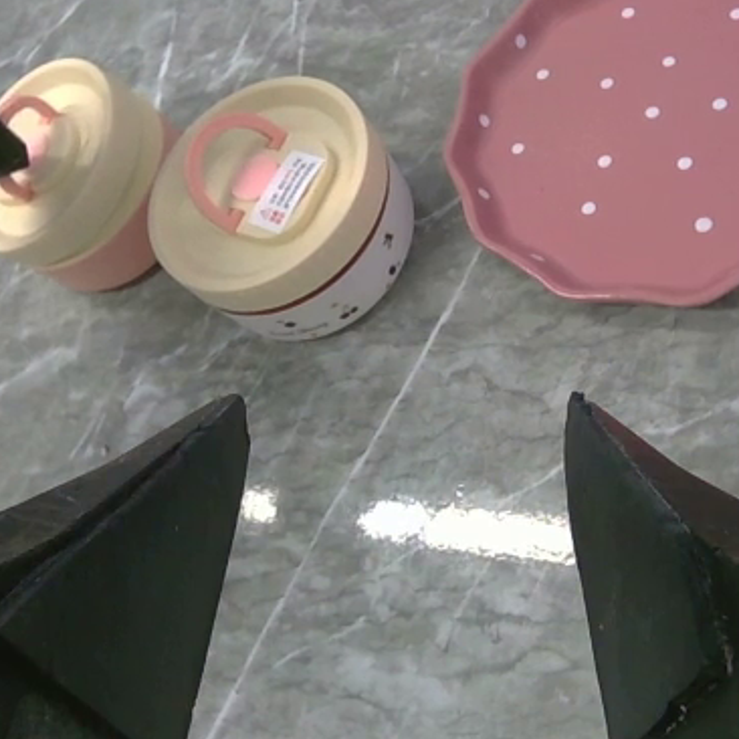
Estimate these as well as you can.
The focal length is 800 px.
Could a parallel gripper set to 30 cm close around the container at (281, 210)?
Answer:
Yep
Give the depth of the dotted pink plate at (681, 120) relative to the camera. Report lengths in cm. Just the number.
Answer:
35.8
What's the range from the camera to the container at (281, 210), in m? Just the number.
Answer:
0.348
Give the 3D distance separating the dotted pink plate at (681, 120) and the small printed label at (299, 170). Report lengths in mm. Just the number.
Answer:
173
